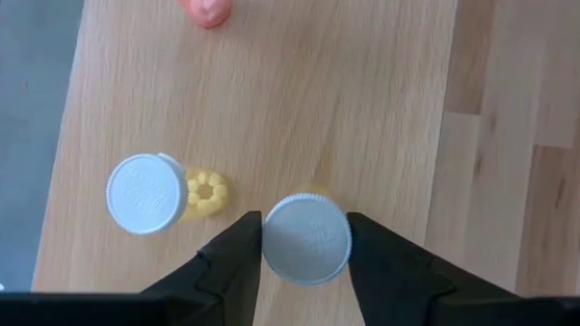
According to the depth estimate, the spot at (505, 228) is 283 mm from the camera.
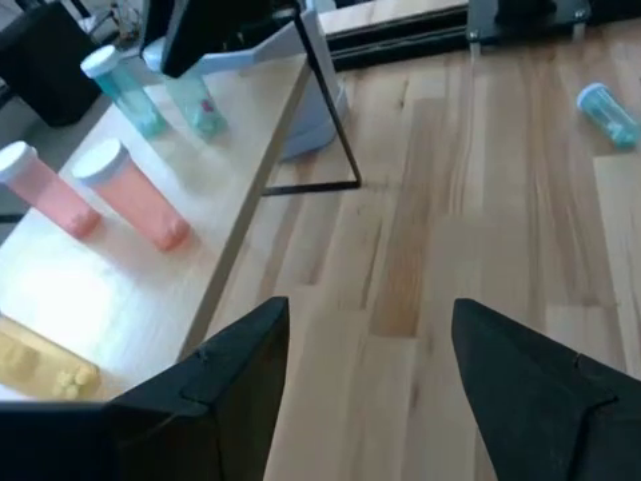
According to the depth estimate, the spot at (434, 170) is 412 mm from the camera.
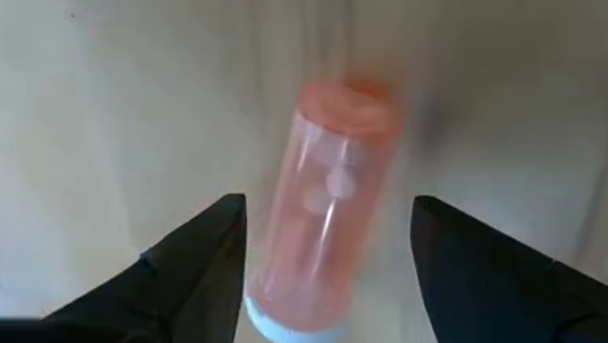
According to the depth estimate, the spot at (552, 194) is 107 mm from the camera.
